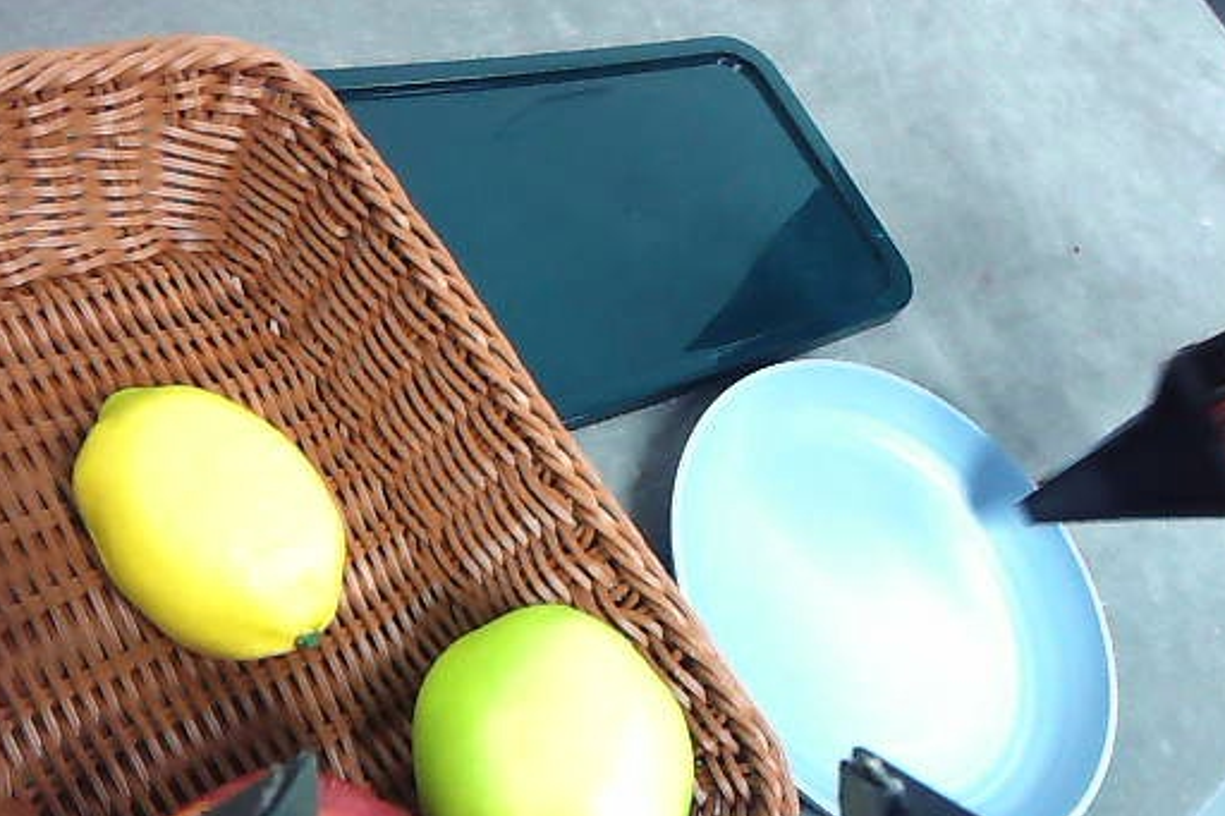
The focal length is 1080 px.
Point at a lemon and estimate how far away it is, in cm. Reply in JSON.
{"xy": [211, 522], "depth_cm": 26.4}
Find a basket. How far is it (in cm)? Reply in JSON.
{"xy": [422, 352], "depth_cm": 33.1}
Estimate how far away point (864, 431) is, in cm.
46.9
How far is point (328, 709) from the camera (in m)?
0.307
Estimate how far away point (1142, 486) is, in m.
0.404
